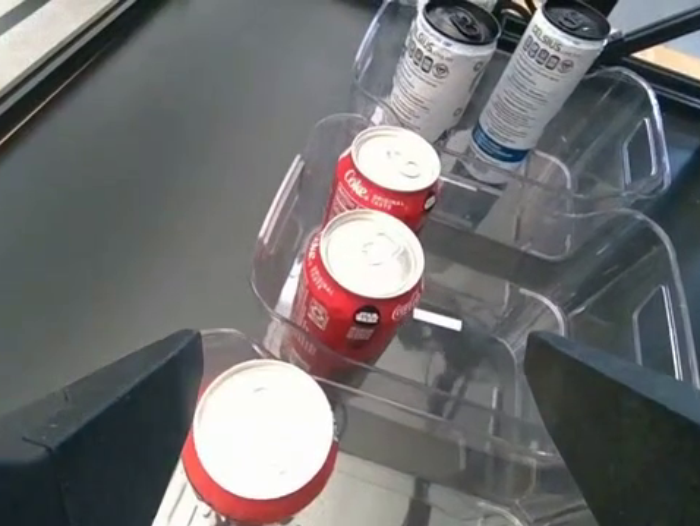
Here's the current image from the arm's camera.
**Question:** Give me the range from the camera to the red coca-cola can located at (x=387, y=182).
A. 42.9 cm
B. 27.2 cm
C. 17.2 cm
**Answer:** B. 27.2 cm

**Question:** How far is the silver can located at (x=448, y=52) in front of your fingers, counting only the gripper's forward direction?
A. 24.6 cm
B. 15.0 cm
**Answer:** A. 24.6 cm

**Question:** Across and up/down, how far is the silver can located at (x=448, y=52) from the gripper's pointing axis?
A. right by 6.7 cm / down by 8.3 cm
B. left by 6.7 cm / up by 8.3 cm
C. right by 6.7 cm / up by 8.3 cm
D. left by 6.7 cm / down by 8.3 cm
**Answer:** C. right by 6.7 cm / up by 8.3 cm

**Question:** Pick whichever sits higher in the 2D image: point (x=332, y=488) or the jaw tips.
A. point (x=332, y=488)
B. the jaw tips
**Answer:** B. the jaw tips

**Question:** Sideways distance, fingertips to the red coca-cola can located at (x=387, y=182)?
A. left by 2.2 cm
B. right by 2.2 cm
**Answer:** B. right by 2.2 cm

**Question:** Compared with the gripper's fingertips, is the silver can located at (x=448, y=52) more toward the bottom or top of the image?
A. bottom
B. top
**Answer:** B. top

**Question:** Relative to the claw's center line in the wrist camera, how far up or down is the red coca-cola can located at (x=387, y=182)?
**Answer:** up by 0.9 cm

